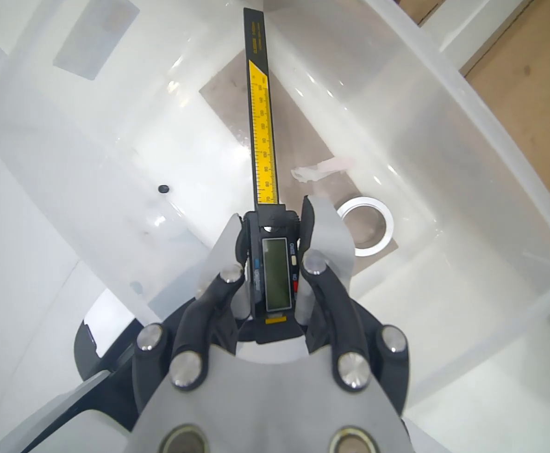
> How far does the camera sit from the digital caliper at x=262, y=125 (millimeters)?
about 129 mm
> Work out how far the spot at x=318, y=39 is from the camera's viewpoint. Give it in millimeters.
about 157 mm
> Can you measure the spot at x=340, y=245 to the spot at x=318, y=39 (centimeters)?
about 16.2 cm
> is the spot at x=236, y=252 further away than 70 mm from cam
yes
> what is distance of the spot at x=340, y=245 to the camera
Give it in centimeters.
about 9.2 cm
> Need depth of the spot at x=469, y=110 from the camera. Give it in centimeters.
about 8.6 cm
